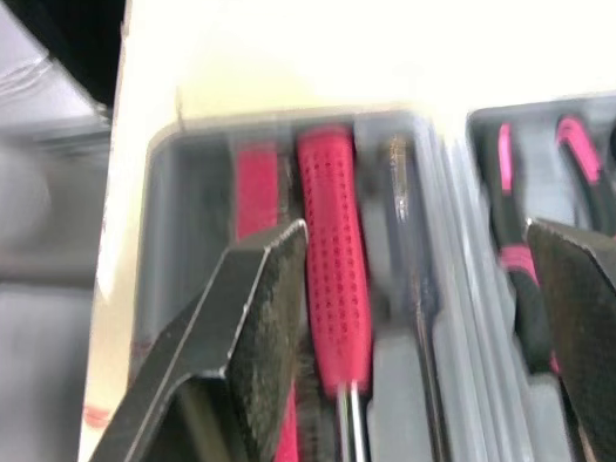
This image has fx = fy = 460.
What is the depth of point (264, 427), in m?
0.069
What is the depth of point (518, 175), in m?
0.190
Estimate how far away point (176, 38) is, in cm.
24.5
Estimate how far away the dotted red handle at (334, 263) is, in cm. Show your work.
True size ≈ 10.1 cm
Endpoints: (320, 130), (347, 383)
Apparent size = √((347 − 320)² + (383 − 130)²) = 254 px
Distance from the camera = focal length × true size ÷ apparent size = 460 × 10.1 ÷ 254 = 18.3 cm
